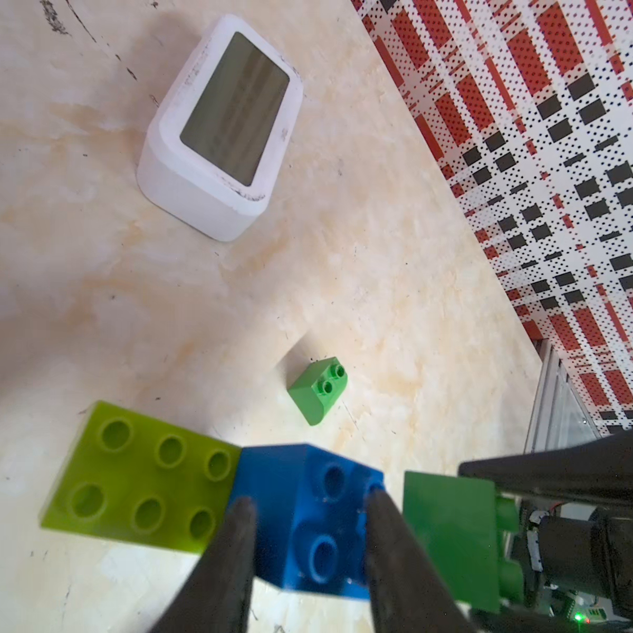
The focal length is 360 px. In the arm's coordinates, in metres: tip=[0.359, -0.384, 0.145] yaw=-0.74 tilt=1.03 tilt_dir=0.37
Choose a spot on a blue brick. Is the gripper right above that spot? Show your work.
Blue brick: at (312, 520)
Where the gripper would land: (308, 514)
Gap right in the image ≈ -0.003 m
Gap up in the image ≈ -0.001 m
Image right, in the arm's axes = (cos(yaw), sin(yaw)) = (cos(-0.74), sin(-0.74)) = (0.738, -0.674)
Image up, in the arm's axes = (-sin(yaw), cos(yaw)) = (0.674, 0.738)
Move = gap right × image right + gap up × image up = -0.003 × (0.738, -0.674) + (-0.001) × (0.674, 0.738) = (-0.003, 0.001) m
Goal = tip + move = (0.359, -0.384) + (-0.003, 0.001) = (0.356, -0.383) m
Length of the move = √((-0.003)² + 0.001²) = 0.003 m
Lined up (within 0.02 m)? 0.003 < 0.02, so yes
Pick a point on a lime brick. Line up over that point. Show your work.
Lime brick: at (141, 482)
Where the gripper would land: (308, 514)
Gap right in the image ≈ -0.038 m
Gap up in the image ≈ 0.007 m
Image right, in the arm's axes = (cos(yaw), sin(yaw)) = (cos(-0.74), sin(-0.74)) = (0.738, -0.674)
Image up, in the arm's axes = (-sin(yaw), cos(yaw)) = (0.674, 0.738)
Move = gap right × image right + gap up × image up = -0.038 × (0.738, -0.674) + 0.007 × (0.674, 0.738) = (-0.023, 0.031) m
Goal = tip + move = (0.359, -0.384) + (-0.023, 0.031) = (0.336, -0.353) m
Length of the move = √((-0.023)² + 0.031²) = 0.039 m
Already lined up (within 0.02 m)? 0.039 ≥ 0.02, so no
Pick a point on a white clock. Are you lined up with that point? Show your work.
White clock: at (218, 126)
Where the gripper would land: (308, 514)
Gap right in the image ≈ -0.015 m
Gap up in the image ≈ 0.191 m
Image right, in the arm's axes = (cos(yaw), sin(yaw)) = (cos(-0.74), sin(-0.74)) = (0.738, -0.674)
Image up, in the arm's axes = (-sin(yaw), cos(yaw)) = (0.674, 0.738)
Move = gap right × image right + gap up × image up = -0.015 × (0.738, -0.674) + 0.191 × (0.674, 0.738) = (0.118, 0.151) m
Goal = tip + move = (0.359, -0.384) + (0.118, 0.151) = (0.477, -0.233) m
Length of the move = √(0.118² + 0.151²) = 0.192 m
Lined up (within 0.02 m)? 0.192 ≥ 0.02, so no
